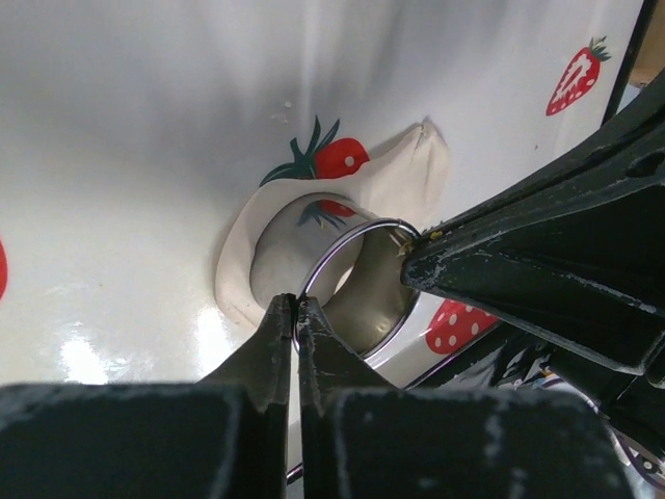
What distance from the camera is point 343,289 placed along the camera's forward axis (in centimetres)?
19.9

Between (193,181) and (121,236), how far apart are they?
0.028 metres

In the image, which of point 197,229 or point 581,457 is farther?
point 197,229

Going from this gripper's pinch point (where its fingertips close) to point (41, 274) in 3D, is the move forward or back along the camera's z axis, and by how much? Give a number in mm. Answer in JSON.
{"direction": "back", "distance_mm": 28}

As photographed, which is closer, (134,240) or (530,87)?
(134,240)

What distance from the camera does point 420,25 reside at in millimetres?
163

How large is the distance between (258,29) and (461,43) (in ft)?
0.304

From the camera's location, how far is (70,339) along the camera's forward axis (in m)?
0.136

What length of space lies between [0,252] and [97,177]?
0.032 meters

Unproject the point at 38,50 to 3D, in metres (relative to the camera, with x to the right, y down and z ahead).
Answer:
(-0.067, -0.045, 0.097)

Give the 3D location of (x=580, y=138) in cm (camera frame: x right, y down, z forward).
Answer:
(14.9, -6.7, 27.9)

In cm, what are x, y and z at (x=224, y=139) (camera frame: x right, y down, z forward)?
(-3.4, -3.4, 13.7)

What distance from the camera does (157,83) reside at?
116 millimetres

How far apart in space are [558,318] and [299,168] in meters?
0.103

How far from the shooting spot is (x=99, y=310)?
0.138 meters

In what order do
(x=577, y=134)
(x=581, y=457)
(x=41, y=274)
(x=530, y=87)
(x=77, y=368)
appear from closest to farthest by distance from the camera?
(x=581, y=457), (x=41, y=274), (x=77, y=368), (x=530, y=87), (x=577, y=134)

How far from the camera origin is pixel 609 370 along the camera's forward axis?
0.417 m

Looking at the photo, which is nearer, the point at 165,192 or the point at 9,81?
the point at 9,81

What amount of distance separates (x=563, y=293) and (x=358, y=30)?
0.110 meters

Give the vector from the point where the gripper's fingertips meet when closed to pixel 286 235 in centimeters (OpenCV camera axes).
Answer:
(-0.5, -2.4, 1.0)

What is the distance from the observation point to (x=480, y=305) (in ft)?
0.532

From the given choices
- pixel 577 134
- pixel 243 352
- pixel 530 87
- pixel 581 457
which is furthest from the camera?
pixel 577 134

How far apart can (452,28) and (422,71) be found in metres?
0.019

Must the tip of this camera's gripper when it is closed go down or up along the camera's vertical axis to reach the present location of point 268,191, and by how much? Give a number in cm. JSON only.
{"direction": "up", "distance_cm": 3.9}

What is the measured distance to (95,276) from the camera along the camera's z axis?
131 millimetres

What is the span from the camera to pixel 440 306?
28.4cm

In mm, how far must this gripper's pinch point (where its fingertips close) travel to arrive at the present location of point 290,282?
10
